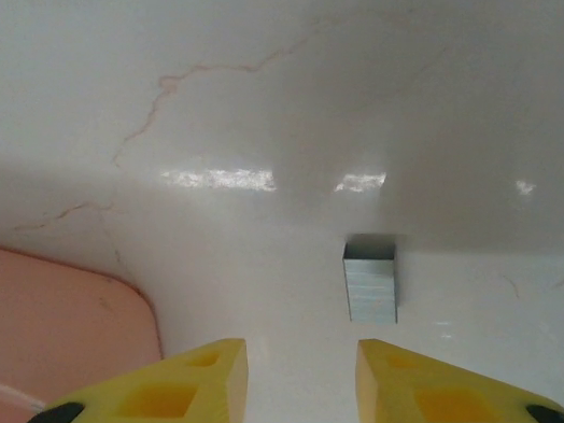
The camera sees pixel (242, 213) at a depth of 11.0cm.
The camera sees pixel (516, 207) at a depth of 8.9cm.
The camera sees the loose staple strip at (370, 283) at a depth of 10.9cm.
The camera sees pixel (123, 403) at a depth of 6.7cm.
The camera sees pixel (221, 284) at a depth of 12.8cm.
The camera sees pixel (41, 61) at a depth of 9.9cm.
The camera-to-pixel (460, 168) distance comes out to 8.8cm.
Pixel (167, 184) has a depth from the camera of 11.1cm.
